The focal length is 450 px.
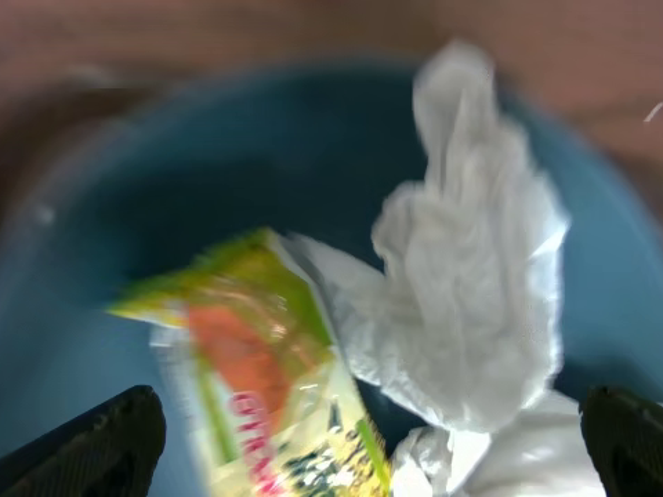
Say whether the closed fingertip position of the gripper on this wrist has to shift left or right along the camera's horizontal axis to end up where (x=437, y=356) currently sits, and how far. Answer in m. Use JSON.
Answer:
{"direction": "right", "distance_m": 0.023}

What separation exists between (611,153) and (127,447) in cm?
21.3

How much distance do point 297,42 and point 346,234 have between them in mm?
77

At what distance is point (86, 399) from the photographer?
0.133 meters

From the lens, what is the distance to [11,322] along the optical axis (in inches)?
4.92

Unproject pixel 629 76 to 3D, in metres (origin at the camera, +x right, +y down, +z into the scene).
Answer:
(0.141, -0.082, 0.200)

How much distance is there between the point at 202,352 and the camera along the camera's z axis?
0.461 feet

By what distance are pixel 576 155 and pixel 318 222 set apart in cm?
9.1

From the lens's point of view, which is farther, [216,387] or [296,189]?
[296,189]

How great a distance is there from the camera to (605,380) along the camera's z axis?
0.148 meters

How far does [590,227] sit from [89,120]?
17.4 cm

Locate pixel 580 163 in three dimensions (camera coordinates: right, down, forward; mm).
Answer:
(81, -28, 138)

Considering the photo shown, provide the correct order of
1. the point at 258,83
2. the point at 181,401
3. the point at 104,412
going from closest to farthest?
the point at 104,412, the point at 181,401, the point at 258,83

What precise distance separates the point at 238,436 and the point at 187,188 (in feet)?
0.275

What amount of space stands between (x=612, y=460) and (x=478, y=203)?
0.226 ft

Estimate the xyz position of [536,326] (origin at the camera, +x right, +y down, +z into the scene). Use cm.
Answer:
(6.0, 2.3, 12.6)

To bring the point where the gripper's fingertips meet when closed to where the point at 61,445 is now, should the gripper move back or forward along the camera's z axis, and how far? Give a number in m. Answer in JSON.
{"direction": "back", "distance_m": 0.024}

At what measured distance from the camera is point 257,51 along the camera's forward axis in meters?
0.172

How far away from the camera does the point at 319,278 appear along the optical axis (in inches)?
5.37

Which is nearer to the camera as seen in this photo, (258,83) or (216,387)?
(216,387)

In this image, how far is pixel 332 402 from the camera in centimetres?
13.6

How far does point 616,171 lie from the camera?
0.632ft

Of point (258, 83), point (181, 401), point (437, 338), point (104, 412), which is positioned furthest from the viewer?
point (258, 83)

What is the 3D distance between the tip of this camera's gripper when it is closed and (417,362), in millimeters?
35

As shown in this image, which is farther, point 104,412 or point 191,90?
point 191,90

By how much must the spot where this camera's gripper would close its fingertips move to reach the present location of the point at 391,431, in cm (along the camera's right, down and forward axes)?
(1.2, 2.4, 4.6)

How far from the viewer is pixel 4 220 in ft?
0.500
